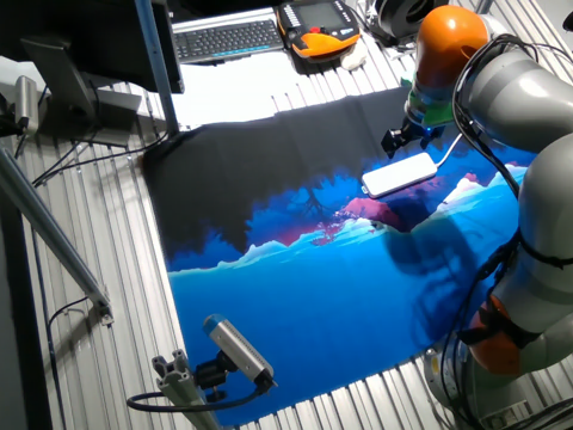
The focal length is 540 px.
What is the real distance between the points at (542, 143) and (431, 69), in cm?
27.2
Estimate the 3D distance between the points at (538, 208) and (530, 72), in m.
0.237
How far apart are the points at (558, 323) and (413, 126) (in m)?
0.519
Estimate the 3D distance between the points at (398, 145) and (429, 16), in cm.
35.4
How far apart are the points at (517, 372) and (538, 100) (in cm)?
47.5
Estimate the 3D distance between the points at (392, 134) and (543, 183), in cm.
54.8
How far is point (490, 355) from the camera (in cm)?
95.9
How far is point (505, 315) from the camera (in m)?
0.927
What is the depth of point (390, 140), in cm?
124.3
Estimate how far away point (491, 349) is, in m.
0.954
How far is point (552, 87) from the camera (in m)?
0.821
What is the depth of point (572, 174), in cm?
70.3
